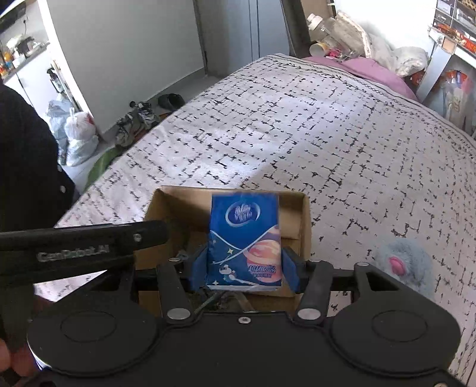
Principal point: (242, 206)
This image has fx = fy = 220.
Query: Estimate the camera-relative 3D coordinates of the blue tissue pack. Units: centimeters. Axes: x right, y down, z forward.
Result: (0.0, 3.8, 13.1)
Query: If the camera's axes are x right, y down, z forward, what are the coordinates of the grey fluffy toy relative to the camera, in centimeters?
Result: (16.5, 6.5, 18.2)
